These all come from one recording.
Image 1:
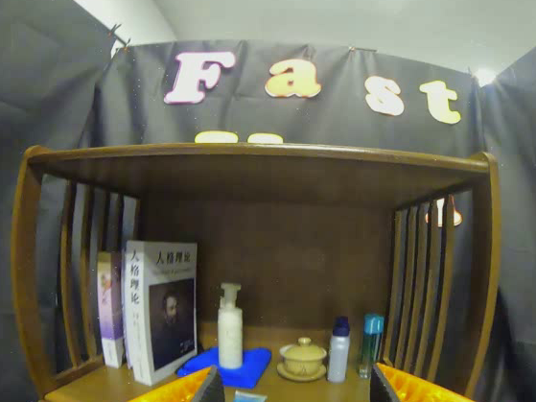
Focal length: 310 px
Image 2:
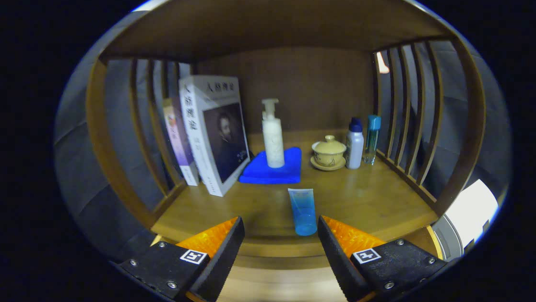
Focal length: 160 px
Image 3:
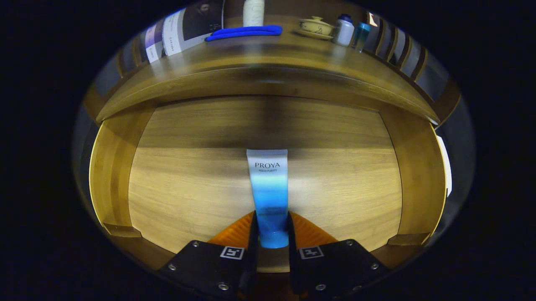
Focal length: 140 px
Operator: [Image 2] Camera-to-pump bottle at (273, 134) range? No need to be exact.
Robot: About 35 centimeters.
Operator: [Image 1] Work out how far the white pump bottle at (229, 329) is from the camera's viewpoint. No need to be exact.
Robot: 50 centimeters, roughly.
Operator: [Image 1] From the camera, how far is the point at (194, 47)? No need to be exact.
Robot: Depth: 131 centimeters.
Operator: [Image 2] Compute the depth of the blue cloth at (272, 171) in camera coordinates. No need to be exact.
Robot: Its depth is about 35 centimeters.
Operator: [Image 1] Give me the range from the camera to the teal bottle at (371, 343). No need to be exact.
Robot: Close to 48 centimeters.
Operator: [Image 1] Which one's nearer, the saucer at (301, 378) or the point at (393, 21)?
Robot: The saucer at (301, 378) is closer.
